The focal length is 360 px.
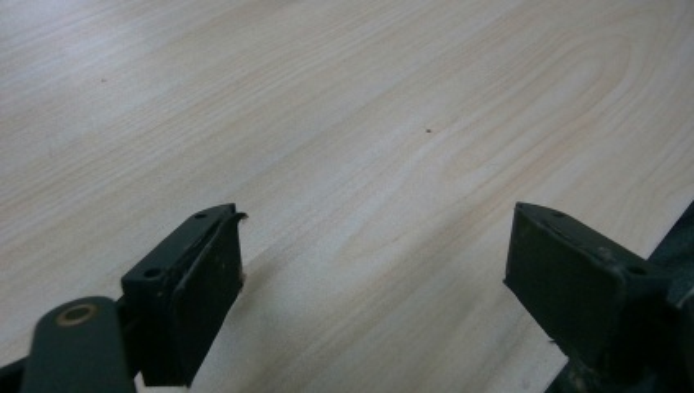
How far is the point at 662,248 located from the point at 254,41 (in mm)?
178

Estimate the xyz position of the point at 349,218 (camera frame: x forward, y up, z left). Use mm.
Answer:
(124, -8, -1)

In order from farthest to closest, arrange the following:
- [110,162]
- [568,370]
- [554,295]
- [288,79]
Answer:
[288,79] > [110,162] > [568,370] > [554,295]

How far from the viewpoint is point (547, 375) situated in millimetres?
105

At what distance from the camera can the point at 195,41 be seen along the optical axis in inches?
6.13

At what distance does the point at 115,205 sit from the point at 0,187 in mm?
40

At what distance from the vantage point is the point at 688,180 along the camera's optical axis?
139mm

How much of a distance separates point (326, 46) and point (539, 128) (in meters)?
0.098

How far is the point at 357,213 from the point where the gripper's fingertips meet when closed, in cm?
1.3

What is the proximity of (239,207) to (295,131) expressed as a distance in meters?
0.037

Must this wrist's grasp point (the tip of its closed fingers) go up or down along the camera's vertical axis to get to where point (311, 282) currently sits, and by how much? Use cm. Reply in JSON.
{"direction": "down", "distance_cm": 2.0}

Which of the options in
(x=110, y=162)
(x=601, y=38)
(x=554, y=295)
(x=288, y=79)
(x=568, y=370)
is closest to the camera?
(x=554, y=295)

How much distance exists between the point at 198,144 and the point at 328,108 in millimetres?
52

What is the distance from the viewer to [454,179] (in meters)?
0.133

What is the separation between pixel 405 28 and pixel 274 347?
14.7cm

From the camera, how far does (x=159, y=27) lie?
158 millimetres

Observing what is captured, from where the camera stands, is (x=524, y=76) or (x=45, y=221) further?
(x=524, y=76)

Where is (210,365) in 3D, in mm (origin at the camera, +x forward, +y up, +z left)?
(101, -49, 39)

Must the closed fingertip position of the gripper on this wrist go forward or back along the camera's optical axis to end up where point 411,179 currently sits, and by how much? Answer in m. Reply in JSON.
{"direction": "forward", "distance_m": 0.018}

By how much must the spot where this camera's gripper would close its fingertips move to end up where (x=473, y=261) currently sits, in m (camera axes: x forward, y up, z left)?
(0.006, -0.014, -0.033)

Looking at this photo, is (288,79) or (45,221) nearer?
(45,221)

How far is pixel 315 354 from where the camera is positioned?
4.11 inches

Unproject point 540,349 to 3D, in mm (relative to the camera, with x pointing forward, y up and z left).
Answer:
(109, -47, -60)

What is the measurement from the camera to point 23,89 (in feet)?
0.458

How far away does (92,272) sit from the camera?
111mm

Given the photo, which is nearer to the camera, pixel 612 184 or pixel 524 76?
pixel 612 184

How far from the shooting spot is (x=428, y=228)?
4.87 inches
